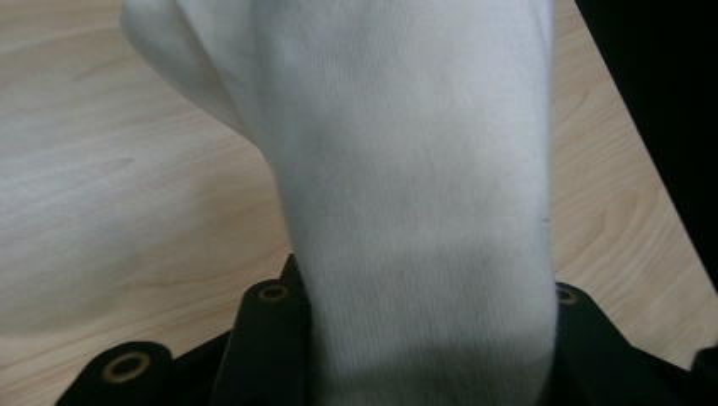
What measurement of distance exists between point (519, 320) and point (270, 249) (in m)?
0.155

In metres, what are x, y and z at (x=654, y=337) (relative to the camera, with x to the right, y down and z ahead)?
(0.236, 0.107, 0.291)

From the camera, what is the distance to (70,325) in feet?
0.524

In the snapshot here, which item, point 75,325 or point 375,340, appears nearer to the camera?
point 375,340

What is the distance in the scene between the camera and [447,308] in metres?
0.063

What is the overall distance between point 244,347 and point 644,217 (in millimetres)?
369

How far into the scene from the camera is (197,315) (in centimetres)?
17.8

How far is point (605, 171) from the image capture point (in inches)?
12.15

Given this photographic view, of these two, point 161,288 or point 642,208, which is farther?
point 642,208

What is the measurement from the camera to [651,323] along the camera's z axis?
0.293 metres

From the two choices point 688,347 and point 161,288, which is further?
point 688,347

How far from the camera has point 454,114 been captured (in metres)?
0.063

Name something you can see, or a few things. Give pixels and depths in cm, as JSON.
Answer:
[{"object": "towel", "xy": [407, 210], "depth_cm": 6.4}]

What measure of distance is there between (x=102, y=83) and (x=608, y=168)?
36.6 cm

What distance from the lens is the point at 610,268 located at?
0.947 ft

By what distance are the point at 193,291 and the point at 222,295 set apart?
0.014m

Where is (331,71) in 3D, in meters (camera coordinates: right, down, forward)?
(-0.005, -0.024, 0.066)

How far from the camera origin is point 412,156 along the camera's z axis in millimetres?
64
